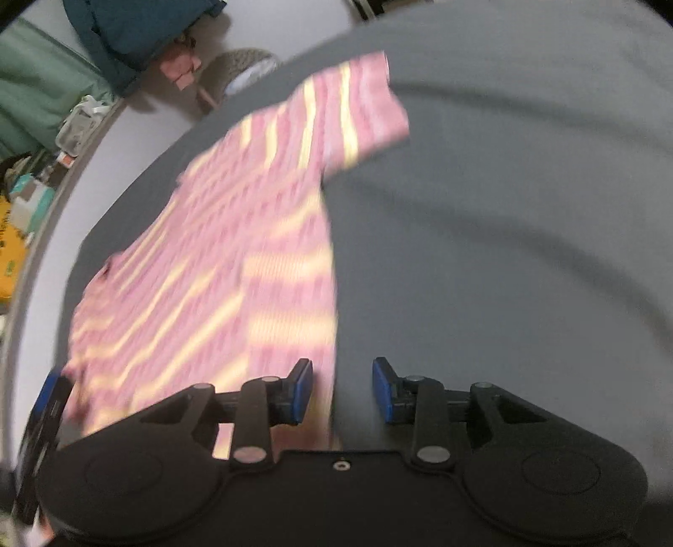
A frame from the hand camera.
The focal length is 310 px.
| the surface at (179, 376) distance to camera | 20.3 cm |
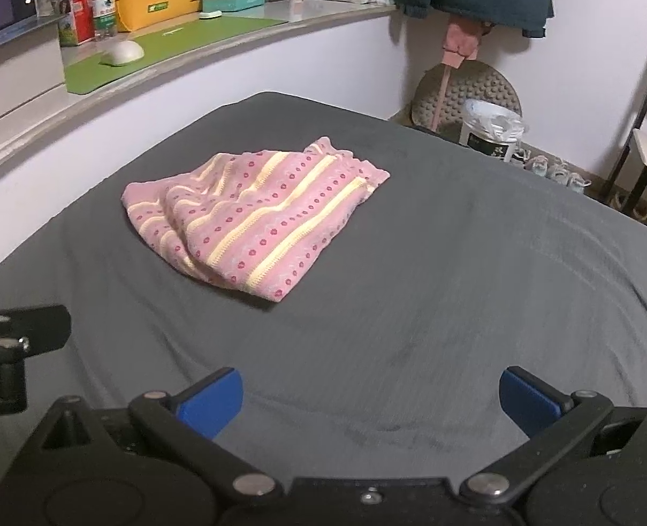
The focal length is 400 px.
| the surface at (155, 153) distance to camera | 61.4 cm |
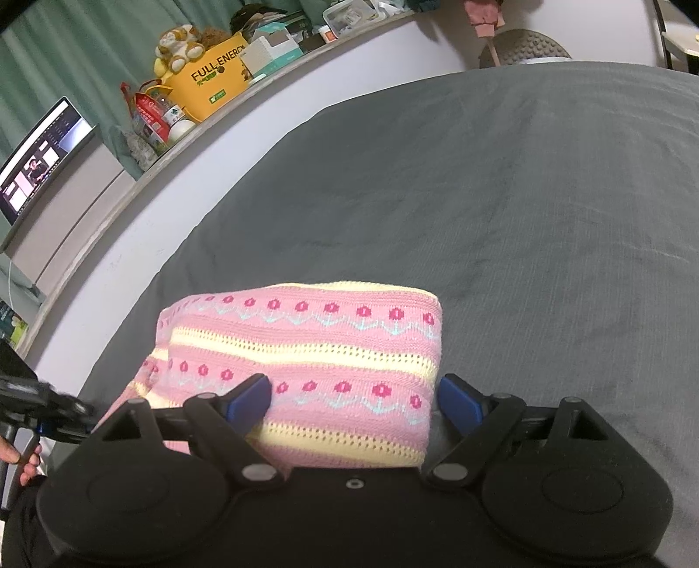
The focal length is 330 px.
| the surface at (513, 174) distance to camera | 22.1 cm |
